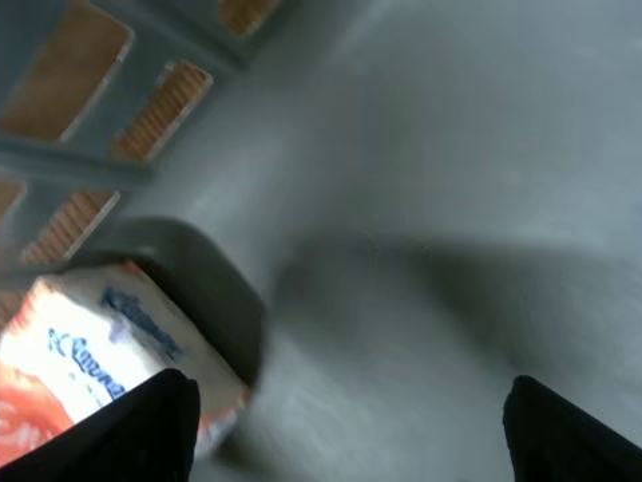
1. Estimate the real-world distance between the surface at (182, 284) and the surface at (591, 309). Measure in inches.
4.3in
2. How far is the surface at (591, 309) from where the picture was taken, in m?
0.098m
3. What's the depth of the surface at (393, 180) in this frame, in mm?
108mm
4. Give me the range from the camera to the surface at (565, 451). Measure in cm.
7.0cm
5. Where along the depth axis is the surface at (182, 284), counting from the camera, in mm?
131mm
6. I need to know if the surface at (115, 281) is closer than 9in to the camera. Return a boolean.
true
